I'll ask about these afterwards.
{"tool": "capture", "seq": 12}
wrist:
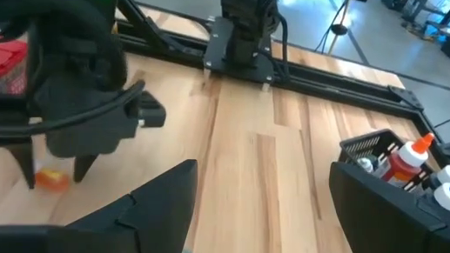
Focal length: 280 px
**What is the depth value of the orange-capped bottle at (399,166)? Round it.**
Looks like 31 centimeters.

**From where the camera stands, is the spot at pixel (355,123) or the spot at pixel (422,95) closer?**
It's the spot at pixel (355,123).

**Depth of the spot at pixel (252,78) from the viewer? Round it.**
Its depth is about 48 centimeters.

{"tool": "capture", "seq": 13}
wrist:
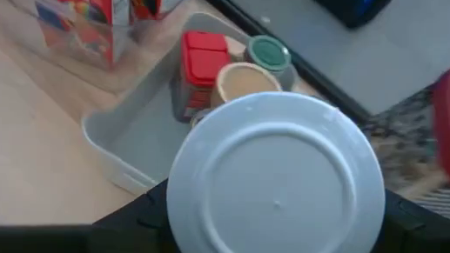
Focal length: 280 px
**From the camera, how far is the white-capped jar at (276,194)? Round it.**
Around 6 centimeters.

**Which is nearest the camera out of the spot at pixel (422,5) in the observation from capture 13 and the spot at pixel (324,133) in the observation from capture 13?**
The spot at pixel (324,133) in the observation from capture 13 is closer to the camera.

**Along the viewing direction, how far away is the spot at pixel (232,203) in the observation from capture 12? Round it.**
32 centimeters, roughly.

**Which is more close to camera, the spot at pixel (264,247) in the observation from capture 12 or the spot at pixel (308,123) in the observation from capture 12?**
Going with the spot at pixel (264,247) in the observation from capture 12.

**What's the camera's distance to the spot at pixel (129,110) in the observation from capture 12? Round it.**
Roughly 23 centimeters.

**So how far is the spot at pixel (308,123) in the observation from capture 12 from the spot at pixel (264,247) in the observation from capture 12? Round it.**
Straight line: 23 centimeters.

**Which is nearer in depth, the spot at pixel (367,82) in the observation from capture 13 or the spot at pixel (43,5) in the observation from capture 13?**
It's the spot at pixel (43,5) in the observation from capture 13.

